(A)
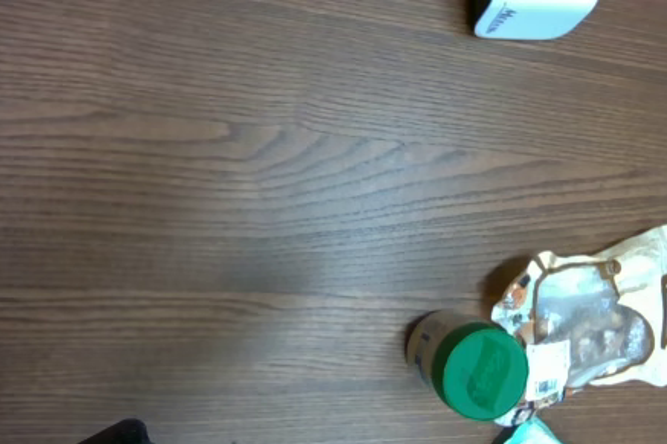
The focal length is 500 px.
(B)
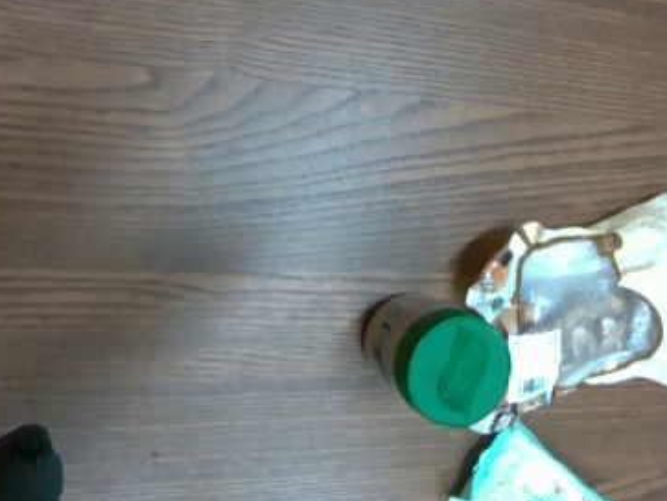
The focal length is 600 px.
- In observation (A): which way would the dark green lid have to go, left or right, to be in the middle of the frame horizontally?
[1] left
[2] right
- [1]
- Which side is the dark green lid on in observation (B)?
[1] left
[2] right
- [2]
